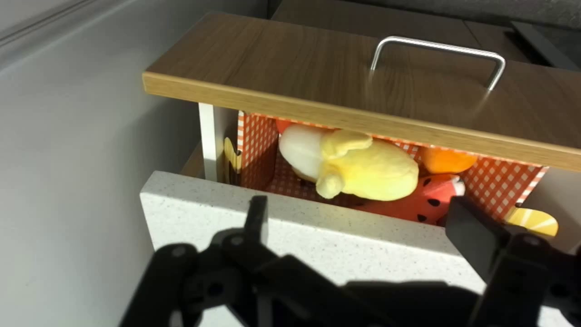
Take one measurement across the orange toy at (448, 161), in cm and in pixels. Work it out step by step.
True size ≈ 5.1 cm
Endpoints: (421, 160), (474, 163)
Size in the image = √((474 − 421)² + (163 − 160)²) = 53 px
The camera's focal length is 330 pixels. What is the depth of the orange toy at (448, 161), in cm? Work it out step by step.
Distance = focal length × true size / size in the image = 330 × 5.1 / 53 = 31.8 cm
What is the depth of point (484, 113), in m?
0.253
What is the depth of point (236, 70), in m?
0.266
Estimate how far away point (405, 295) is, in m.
0.091
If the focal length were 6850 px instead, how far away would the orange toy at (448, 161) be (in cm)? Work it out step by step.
Distance = focal length × true size / size in the image = 6850 × 5.1 / 53 = 659.2 cm
